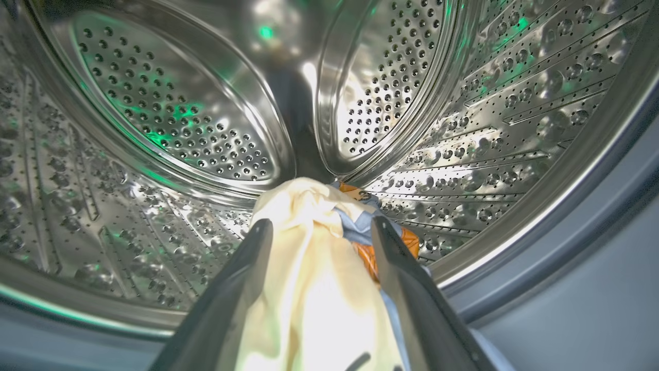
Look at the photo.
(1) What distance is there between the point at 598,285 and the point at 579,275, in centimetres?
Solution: Close to 0.8 centimetres.
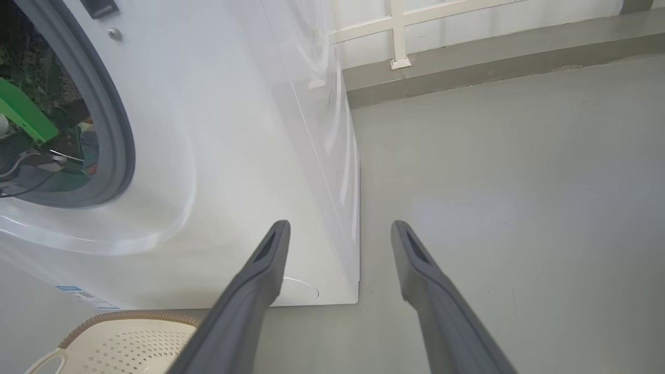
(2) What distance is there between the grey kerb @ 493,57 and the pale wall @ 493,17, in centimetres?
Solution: Close to 20.3 centimetres.
